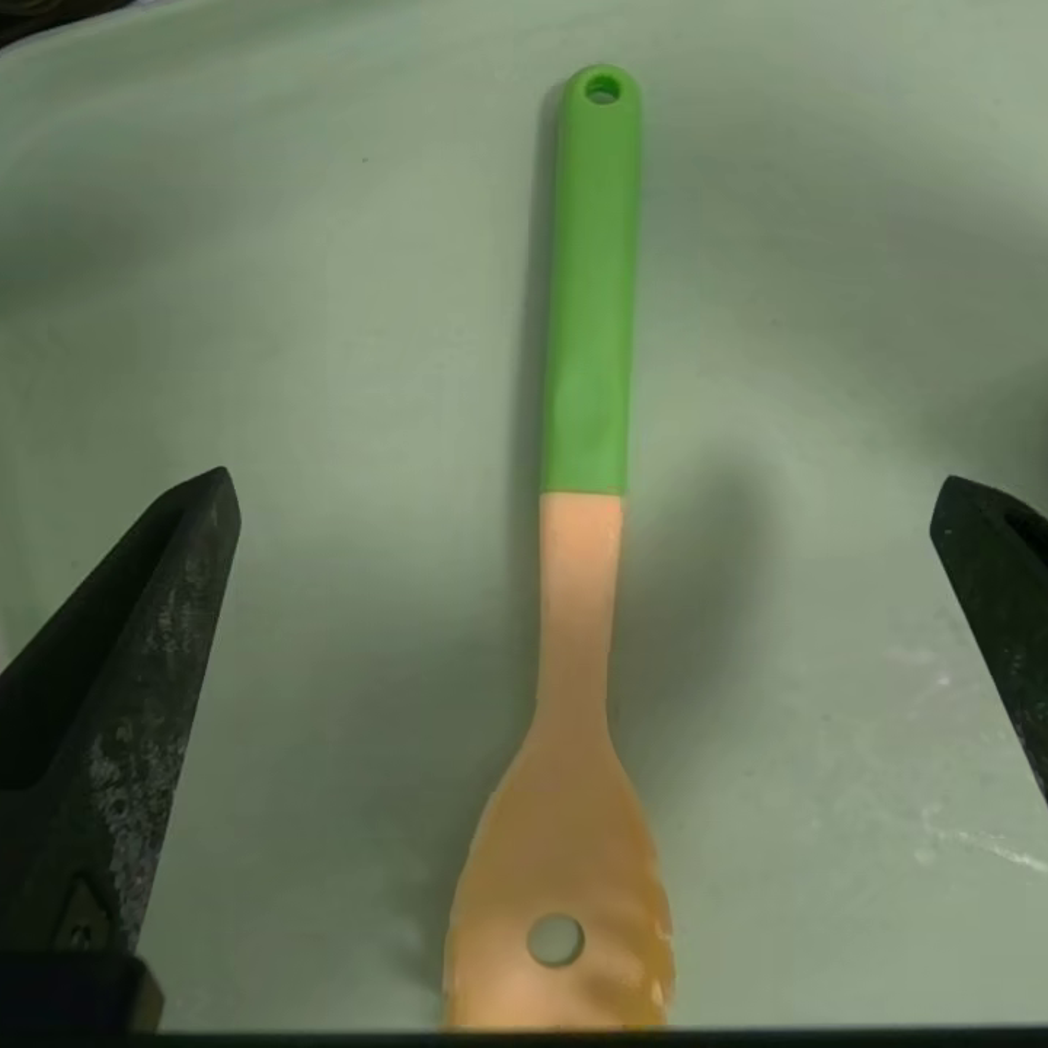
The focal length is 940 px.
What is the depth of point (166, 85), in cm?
17.5
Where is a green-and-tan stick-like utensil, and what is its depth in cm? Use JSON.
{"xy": [555, 962], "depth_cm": 14.8}
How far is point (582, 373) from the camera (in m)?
0.158
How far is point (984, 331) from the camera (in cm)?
16.9
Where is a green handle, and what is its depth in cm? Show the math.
Position in the image: (601, 106)
Edge pixels: (583, 491), (601, 66)
Size in the image = sqrt((601 - 583)^2 + (491 - 66)^2) = 425 px
Actual size ≈ 7.5 cm
Depth = focal length * actual size / size in the image = 940 * 7.5 / 425 = 16.6 cm
